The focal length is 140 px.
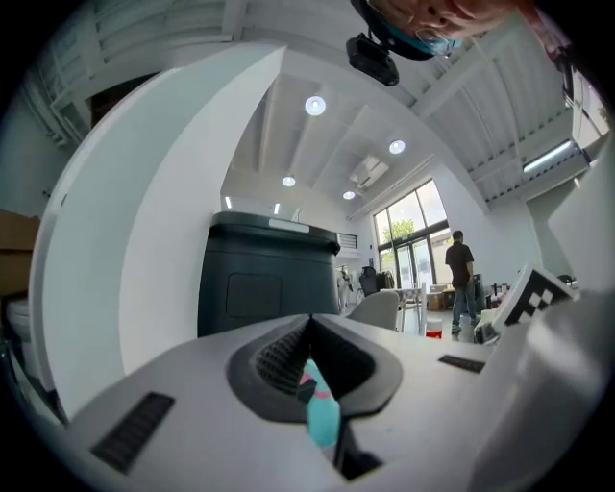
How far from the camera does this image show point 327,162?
4940 millimetres

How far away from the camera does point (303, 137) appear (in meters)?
4.054

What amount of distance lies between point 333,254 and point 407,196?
5971mm

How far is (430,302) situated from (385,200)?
420.6 centimetres

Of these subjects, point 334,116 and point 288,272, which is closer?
point 288,272

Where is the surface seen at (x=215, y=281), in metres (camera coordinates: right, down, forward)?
(-0.256, 0.102, 0.358)

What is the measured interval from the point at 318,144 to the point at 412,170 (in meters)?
3.312

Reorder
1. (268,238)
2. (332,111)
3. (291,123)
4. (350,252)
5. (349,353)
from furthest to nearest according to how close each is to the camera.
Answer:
(350,252)
(291,123)
(332,111)
(268,238)
(349,353)

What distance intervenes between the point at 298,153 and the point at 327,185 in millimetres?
1983

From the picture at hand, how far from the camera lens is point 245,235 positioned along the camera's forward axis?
16.22 inches

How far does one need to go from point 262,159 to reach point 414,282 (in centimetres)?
720.9

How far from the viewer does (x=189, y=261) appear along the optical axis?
0.793 ft

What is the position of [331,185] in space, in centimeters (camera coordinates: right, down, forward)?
(102.9, -257.4, 605.2)

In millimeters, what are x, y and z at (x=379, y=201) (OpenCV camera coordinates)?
(3070, -1855, 5713)

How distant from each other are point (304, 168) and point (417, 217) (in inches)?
182.72

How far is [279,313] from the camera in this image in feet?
1.289

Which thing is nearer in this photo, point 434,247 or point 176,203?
point 176,203

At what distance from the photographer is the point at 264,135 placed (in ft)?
13.194

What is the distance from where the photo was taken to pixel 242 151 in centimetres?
459.8

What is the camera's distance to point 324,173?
5406 mm

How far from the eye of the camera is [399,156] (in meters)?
4.157

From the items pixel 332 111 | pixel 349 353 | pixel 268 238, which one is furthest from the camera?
pixel 332 111

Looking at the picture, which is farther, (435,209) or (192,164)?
(435,209)
